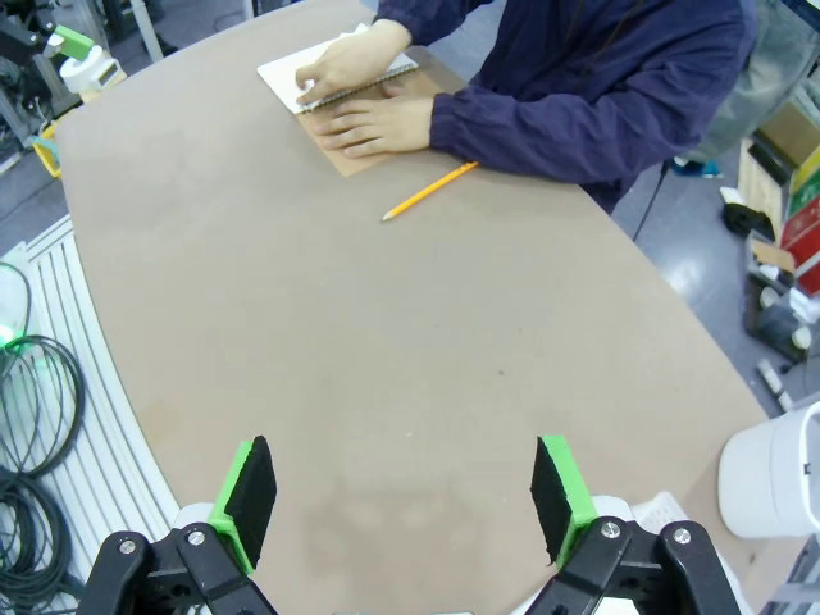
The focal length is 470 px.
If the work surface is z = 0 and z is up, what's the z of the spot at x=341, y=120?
Its height is 2.1 cm.
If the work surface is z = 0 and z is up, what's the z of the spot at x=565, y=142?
Its height is 6.9 cm.
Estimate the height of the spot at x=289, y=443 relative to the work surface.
It's 0.0 cm up.
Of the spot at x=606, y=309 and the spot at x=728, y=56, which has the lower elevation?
It's the spot at x=606, y=309.
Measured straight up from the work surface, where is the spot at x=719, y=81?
It's 18.2 cm up.
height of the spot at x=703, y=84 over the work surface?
Its height is 17.2 cm.
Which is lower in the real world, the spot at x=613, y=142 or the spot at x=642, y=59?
The spot at x=613, y=142 is lower.
